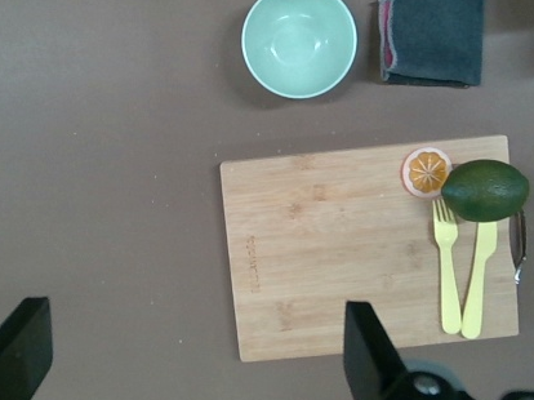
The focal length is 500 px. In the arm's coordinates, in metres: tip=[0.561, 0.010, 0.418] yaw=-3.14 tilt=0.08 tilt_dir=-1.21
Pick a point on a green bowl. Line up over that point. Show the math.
Green bowl: at (299, 39)
Going straight down, the gripper lands at: (232, 168)
Gap right in the picture ≈ 0.076 m
Gap up in the picture ≈ 0.145 m
Picture right, in the arm's axes = (cos(yaw), sin(yaw)) = (cos(-3.14), sin(-3.14)) = (-1.000, -0.002)
Picture up, in the arm's axes = (-sin(yaw), cos(yaw)) = (0.002, -1.000)
Move = gap right × picture right + gap up × picture up = 0.076 × (-1.000, -0.002) + 0.145 × (0.002, -1.000) = (-0.076, -0.145) m
Target = tip + move = (0.561, 0.010) + (-0.076, -0.145) = (0.485, -0.135) m
Distance to move = √((-0.076)² + (-0.145)²) = 0.164 m
Already lined up (within 0.02 m)? 0.164 ≥ 0.02, so no
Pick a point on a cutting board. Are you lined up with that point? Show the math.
Cutting board: at (328, 229)
Going straight down, the gripper lands at: (232, 168)
Gap right in the picture ≈ 0.109 m
Gap up in the picture ≈ -0.070 m
Picture right, in the arm's axes = (cos(yaw), sin(yaw)) = (cos(-3.14), sin(-3.14)) = (-1.000, -0.002)
Picture up, in the arm's axes = (-sin(yaw), cos(yaw)) = (0.002, -1.000)
Move = gap right × picture right + gap up × picture up = 0.109 × (-1.000, -0.002) + (-0.070) × (0.002, -1.000) = (-0.109, 0.070) m
Target = tip + move = (0.561, 0.010) + (-0.109, 0.070) = (0.452, 0.080) m
Distance to move = √((-0.109)² + 0.070²) = 0.130 m
Lined up (within 0.02 m)? 0.130 ≥ 0.02, so no
